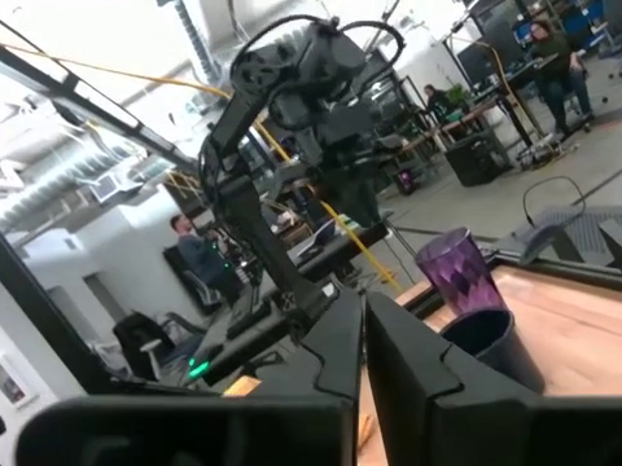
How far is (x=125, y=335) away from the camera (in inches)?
166.10

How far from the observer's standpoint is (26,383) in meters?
4.693

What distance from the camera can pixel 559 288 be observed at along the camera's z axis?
0.602m

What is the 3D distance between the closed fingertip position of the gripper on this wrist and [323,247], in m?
1.149

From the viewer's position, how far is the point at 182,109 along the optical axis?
4789 mm

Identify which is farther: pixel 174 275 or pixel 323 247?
pixel 174 275

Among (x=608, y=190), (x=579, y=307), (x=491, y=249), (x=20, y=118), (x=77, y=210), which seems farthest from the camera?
(x=77, y=210)

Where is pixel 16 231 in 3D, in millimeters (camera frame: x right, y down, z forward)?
(-3217, -20, 4638)

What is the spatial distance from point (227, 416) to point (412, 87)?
5.634 meters

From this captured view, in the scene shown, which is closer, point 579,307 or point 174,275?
point 579,307

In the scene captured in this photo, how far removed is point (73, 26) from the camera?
10.548ft

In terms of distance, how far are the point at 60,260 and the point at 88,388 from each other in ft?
15.540

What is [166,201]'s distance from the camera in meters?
5.167

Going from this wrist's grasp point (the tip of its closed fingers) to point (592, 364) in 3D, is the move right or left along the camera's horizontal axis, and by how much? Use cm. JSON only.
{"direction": "right", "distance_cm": 29.1}

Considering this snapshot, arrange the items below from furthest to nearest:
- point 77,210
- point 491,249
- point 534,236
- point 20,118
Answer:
point 77,210, point 20,118, point 491,249, point 534,236

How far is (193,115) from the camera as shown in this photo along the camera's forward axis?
482.8 cm

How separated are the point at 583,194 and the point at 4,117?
482.5cm

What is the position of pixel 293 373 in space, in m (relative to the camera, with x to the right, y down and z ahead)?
(-0.003, 0.021, 0.064)

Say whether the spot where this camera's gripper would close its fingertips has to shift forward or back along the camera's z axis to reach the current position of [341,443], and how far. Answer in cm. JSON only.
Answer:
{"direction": "back", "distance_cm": 7.3}

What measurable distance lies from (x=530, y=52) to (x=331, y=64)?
4752 mm

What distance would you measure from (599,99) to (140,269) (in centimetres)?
586.1

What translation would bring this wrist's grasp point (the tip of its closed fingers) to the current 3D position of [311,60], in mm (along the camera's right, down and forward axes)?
(-14, -233, 407)

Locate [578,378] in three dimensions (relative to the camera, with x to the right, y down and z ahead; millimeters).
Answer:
(286, 156, 429)

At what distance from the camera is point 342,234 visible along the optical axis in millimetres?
1254

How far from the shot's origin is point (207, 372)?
1168 mm

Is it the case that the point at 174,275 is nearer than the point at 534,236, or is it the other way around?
the point at 534,236

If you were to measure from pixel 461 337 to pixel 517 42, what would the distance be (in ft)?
15.572
